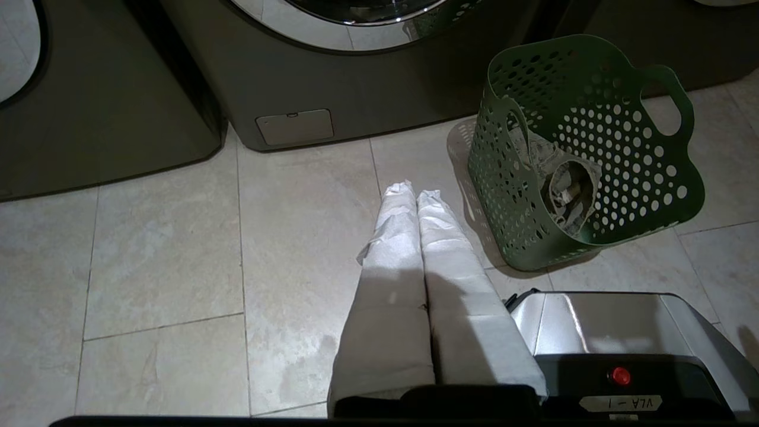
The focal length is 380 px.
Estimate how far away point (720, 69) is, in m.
0.955
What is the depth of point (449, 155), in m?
0.985
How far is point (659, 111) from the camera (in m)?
1.021
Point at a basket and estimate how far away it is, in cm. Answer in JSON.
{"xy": [587, 149], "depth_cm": 82.5}
